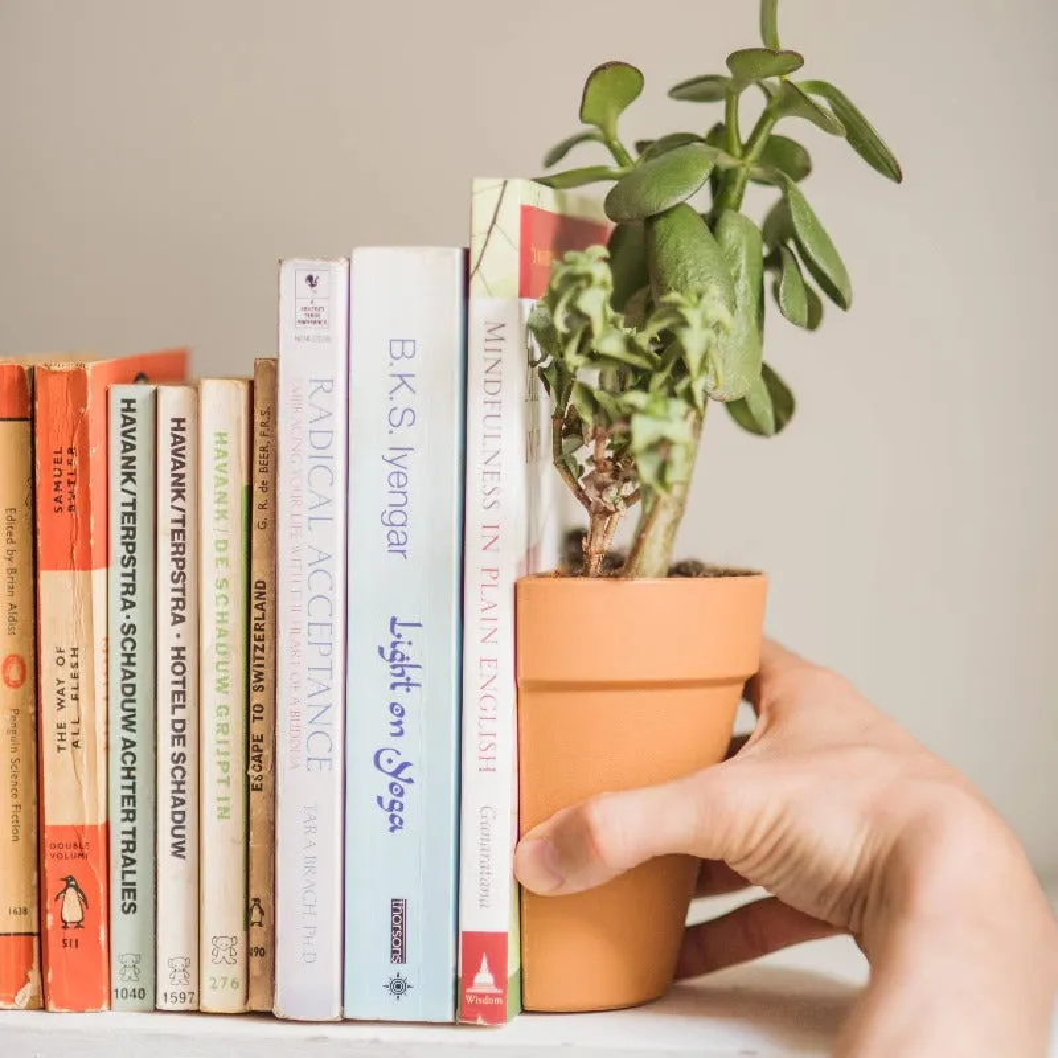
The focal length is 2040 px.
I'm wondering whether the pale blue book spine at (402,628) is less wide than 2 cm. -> no
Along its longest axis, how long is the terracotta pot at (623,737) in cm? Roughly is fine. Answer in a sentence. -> That's around 12 cm.
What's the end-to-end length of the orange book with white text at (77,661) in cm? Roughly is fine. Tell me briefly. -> Somewhere around 18 cm.
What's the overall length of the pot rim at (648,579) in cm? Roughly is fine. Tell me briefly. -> close to 7 cm
